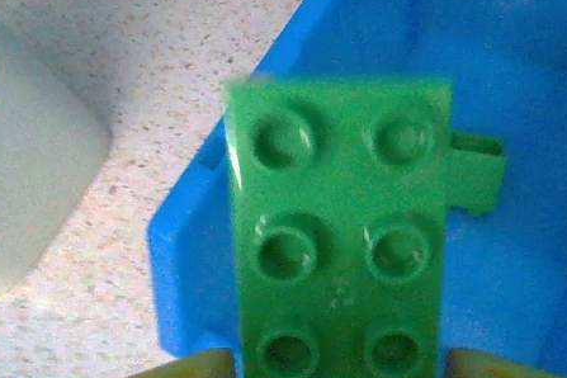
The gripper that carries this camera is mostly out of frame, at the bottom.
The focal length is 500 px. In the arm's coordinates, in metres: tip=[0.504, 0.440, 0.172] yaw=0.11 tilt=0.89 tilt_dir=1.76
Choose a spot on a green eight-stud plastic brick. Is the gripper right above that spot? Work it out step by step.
Green eight-stud plastic brick: at (338, 261)
Spot straight below the gripper: (340, 374)
Error right in the picture ≈ 0.002 m
Error up in the picture ≈ 0.016 m
Picture right, in the arm's axes = (cos(yaw), sin(yaw)) = (cos(0.11), sin(0.11)) = (0.994, 0.110)
Picture up, in the arm's axes = (-sin(yaw), cos(yaw)) = (-0.110, 0.994)
Move = error right · picture right + error up · picture up = 0.002 · (0.994, 0.110) + 0.016 · (-0.110, 0.994) = (0.000, 0.016) m
New position = tip + move = (0.504, 0.440) + (0.000, 0.016) = (0.504, 0.456) m
Distance to move = √(0.000² + 0.016²) = 0.016 m
Lined up (within 0.02 m)? 0.016 < 0.02, so yes
